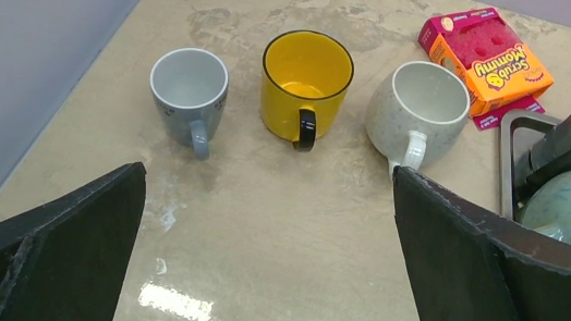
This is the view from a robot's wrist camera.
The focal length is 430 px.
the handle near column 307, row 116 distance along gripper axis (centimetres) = 16.7
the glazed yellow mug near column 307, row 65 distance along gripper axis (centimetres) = 26.4
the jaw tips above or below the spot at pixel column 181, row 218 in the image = above
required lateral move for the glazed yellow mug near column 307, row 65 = right
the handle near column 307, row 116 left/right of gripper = right
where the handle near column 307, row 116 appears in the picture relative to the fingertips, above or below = above
